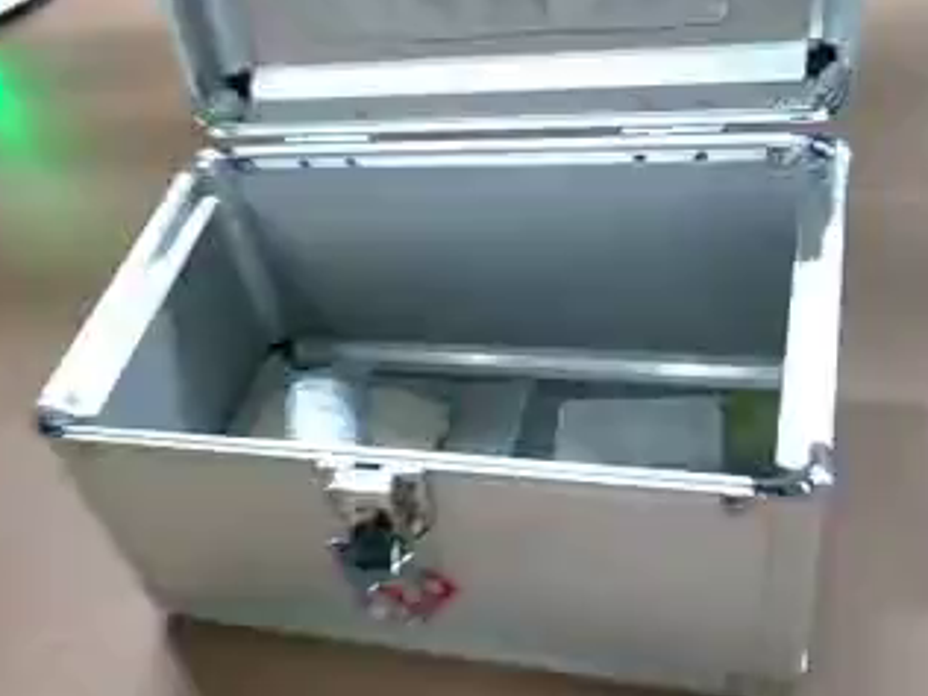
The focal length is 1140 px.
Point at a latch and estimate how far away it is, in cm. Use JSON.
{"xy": [380, 503], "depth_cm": 34.0}
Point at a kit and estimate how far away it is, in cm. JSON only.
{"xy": [453, 365], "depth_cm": 51.4}
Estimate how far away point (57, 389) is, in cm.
39.9
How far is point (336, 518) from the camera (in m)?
0.371
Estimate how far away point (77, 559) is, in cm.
50.6
